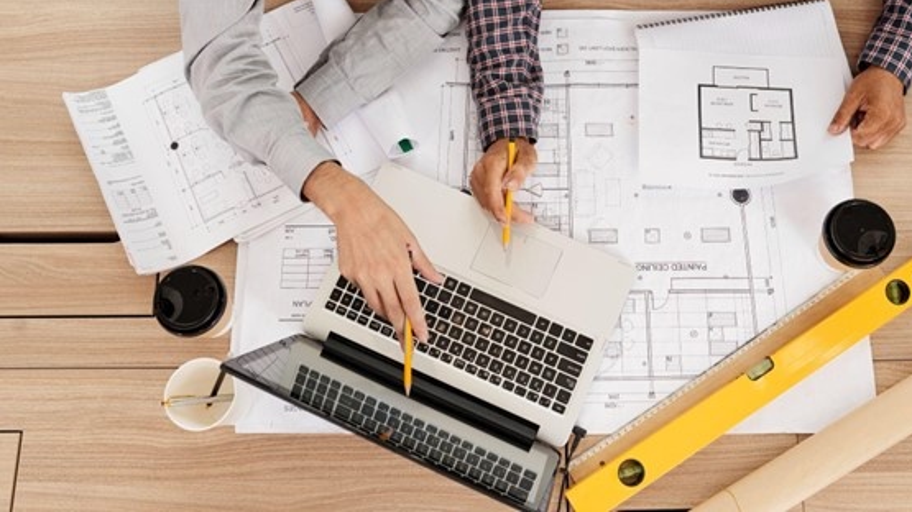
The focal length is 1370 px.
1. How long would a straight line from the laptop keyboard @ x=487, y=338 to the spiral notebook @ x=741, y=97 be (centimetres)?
41.0 centimetres
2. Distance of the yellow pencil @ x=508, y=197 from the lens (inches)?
59.8 inches
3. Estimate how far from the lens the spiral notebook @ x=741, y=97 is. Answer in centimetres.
158.8 centimetres
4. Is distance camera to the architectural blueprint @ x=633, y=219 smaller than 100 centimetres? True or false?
False
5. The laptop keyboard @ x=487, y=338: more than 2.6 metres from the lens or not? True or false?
False
